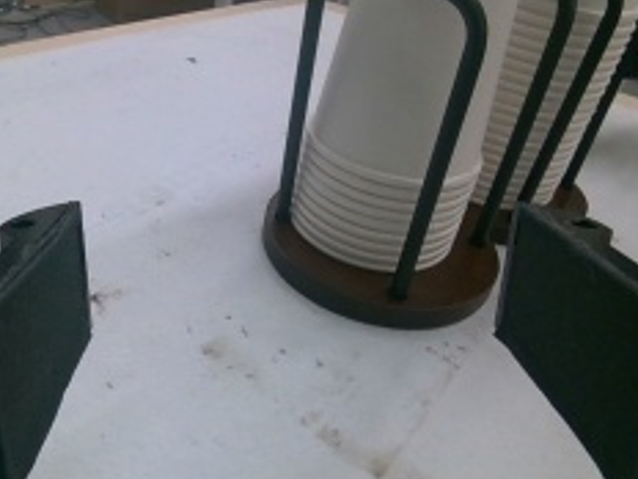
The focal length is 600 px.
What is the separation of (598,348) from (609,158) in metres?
0.396

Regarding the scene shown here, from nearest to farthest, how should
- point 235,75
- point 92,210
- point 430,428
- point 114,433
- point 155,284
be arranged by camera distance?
point 114,433 → point 430,428 → point 155,284 → point 92,210 → point 235,75

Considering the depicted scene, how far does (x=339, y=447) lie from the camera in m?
0.192

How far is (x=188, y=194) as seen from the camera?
29.7 centimetres

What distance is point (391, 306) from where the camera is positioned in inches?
9.35

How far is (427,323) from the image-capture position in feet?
0.802

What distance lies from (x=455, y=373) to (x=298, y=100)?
0.120 metres

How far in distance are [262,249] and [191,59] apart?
249mm

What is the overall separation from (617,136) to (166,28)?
376 millimetres

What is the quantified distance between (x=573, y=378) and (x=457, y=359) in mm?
147

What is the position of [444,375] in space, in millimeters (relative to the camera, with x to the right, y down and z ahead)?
(45, 50, 229)

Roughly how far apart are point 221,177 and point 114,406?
15.8 cm

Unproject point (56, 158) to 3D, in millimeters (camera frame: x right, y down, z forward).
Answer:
(-139, -43, 301)

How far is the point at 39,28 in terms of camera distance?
7.447 feet

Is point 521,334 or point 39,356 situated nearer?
point 39,356

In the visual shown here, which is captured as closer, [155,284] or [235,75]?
[155,284]

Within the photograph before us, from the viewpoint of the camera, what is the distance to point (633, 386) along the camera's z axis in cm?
8.2

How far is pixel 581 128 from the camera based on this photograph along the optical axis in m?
0.305

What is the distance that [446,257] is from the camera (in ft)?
0.895

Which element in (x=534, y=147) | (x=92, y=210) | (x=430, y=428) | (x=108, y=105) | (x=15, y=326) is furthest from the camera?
(x=108, y=105)

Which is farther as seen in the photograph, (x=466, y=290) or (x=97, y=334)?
(x=466, y=290)

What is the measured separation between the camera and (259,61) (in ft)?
1.577

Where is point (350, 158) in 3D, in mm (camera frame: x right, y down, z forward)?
(11, -31, 231)
